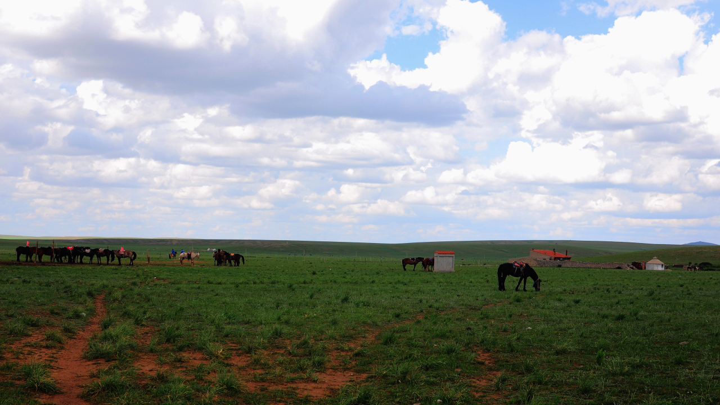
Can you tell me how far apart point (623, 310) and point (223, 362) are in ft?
50.3

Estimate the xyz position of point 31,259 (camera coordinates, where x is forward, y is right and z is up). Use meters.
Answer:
(47.69, -33.39, -5.74)

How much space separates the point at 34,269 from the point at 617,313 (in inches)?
1549

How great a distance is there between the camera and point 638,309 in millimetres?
18219

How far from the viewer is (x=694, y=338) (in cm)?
1277

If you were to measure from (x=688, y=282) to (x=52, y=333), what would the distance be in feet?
135

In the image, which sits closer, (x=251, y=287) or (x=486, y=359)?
(x=486, y=359)

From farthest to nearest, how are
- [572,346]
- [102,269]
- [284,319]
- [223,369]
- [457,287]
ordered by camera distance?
[102,269] > [457,287] > [284,319] > [572,346] > [223,369]

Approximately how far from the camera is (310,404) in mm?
8555

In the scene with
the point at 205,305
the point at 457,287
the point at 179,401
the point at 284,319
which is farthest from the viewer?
the point at 457,287

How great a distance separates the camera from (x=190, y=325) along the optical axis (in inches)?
573

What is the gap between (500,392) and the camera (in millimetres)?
9242

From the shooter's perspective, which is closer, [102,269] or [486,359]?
[486,359]

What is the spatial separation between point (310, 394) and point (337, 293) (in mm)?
14818

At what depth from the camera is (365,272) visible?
45.5 meters

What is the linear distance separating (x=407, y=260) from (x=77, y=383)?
4857cm

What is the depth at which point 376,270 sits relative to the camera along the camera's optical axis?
5066 cm

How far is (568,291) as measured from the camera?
2650 cm

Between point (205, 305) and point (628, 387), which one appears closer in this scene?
point (628, 387)

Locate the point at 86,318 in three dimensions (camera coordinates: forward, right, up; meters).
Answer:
(15.10, -8.78, -3.74)

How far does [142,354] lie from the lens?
11352 mm

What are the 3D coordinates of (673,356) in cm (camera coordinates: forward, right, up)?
(1091, 727, -359)

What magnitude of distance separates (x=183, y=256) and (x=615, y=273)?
49795 millimetres
